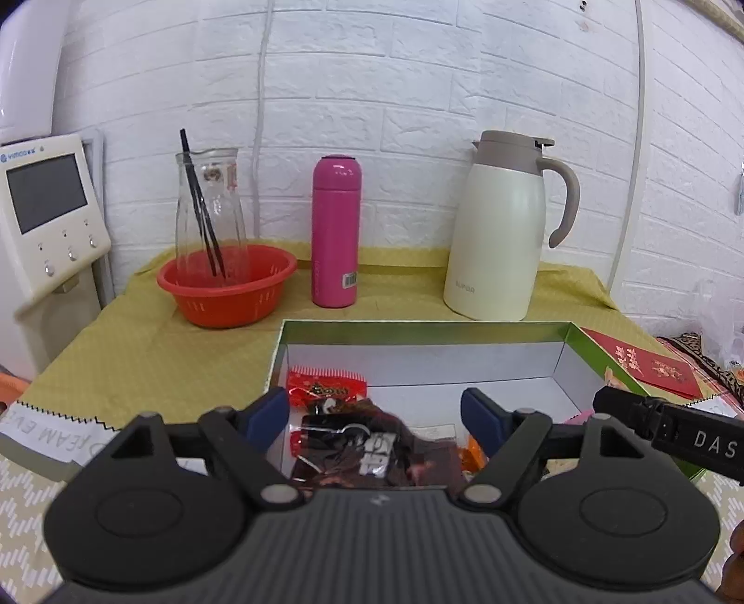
(1) Suppose the cream jug and the red packet located at [325, 386] swapped spots. In the image, which side of the red packet located at [325, 386] would the cream jug then be on: right or left?
Solution: left
(2) A shout from the camera bounces off each object. Which of the red packet located at [325, 386] or the cream jug sends its echo back slower?
Solution: the cream jug
(3) First claim: the cream jug is not nearer the camera than the red packet located at [325, 386]. Second claim: the red packet located at [325, 386] is not nearer the camera than the cream jug. Which is mistaken, the second claim or the first claim?
Solution: the second claim
(4) To keep a tool well away from the cream jug, on which side of the pink flask should it wait, left or right in the image?
Solution: left
(5) If you rotated this photo by 180 degrees, would the pink flask be the higher of the two, compared with the red packet located at [325, 386]?
Solution: no
